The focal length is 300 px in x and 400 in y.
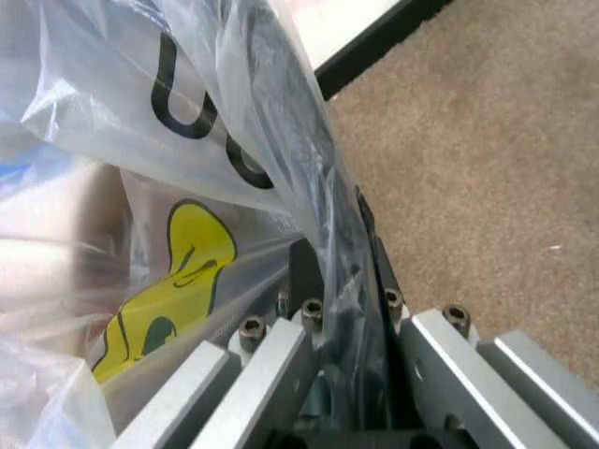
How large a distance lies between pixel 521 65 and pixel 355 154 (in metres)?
0.22

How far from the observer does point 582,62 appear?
1.125ft

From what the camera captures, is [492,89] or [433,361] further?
[492,89]

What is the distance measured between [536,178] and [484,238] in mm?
75

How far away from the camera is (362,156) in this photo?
0.45m

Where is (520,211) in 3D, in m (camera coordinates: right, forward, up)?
(0.250, 0.336, 0.013)

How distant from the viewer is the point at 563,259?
30.7 cm

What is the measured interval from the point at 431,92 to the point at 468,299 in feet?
0.72

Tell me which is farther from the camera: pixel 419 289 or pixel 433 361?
pixel 419 289

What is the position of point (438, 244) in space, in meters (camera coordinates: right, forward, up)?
(0.172, 0.368, -0.016)

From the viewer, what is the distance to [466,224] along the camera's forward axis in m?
0.36

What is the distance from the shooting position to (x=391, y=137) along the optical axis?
434mm

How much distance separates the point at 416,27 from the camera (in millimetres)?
454

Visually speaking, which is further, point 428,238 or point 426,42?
point 426,42

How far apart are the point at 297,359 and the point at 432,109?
412 millimetres

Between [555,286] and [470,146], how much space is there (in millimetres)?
149

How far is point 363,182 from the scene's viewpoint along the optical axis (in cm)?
43.8

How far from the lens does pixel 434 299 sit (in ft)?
1.16

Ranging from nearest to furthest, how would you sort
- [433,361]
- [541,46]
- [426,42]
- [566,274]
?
[433,361] → [566,274] → [541,46] → [426,42]

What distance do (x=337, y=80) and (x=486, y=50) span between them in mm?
206

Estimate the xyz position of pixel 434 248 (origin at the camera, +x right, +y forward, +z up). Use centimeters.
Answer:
(16.8, 36.9, -1.9)

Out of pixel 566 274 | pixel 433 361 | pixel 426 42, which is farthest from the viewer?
pixel 426 42

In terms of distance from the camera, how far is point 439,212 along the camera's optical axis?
0.38m
